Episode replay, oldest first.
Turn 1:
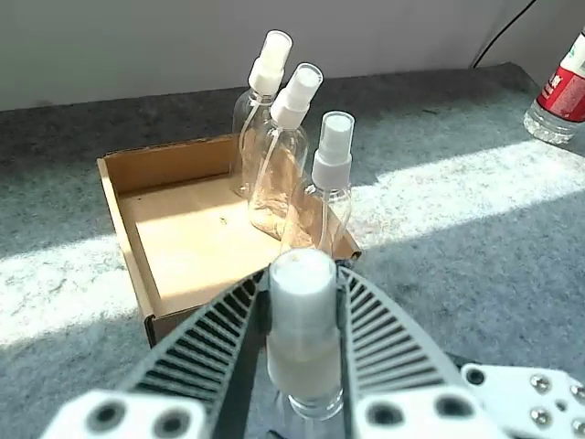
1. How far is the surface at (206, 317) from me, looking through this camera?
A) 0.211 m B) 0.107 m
B
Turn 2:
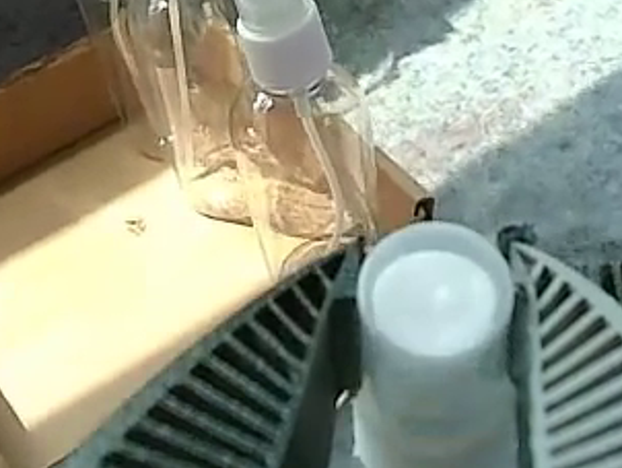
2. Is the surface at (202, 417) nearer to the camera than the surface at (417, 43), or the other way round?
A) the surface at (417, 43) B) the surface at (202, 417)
B
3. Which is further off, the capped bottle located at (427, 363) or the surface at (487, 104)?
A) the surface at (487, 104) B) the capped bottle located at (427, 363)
A
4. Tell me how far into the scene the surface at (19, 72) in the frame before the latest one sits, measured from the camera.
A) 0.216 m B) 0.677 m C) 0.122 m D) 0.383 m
D
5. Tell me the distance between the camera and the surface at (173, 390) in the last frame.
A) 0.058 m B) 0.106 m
B
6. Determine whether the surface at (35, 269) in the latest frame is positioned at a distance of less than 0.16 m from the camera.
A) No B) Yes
A
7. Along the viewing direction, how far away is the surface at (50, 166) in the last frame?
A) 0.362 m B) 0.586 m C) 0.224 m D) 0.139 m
A
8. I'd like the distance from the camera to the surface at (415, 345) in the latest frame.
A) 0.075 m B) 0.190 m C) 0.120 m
C
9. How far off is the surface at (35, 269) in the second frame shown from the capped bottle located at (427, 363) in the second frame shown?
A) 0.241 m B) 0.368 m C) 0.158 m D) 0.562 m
A
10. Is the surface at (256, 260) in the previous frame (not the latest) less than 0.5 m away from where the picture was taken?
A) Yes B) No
A
